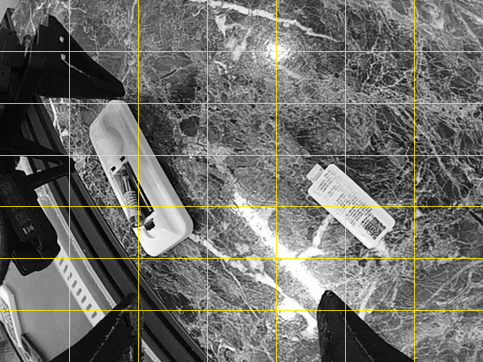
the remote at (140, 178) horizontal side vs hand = left
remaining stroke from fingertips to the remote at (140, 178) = 118mm
